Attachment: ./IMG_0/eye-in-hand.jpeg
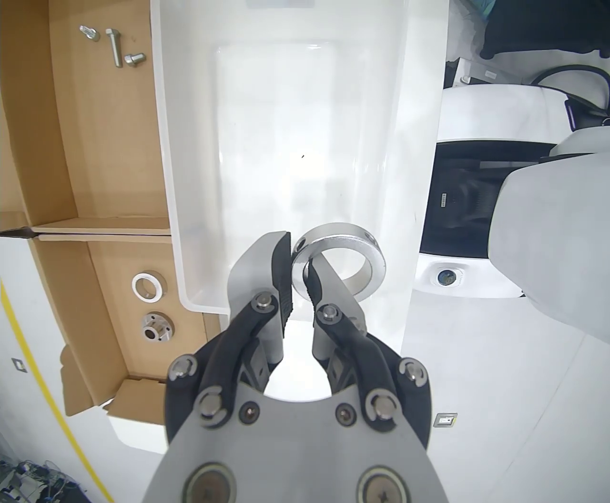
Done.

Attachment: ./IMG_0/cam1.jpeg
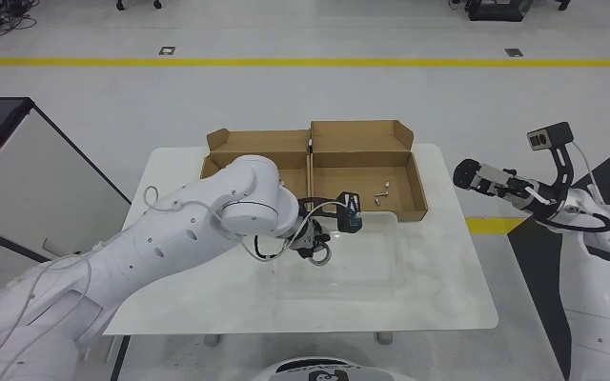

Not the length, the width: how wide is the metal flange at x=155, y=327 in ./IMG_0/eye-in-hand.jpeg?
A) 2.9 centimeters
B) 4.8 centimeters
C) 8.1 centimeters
B)

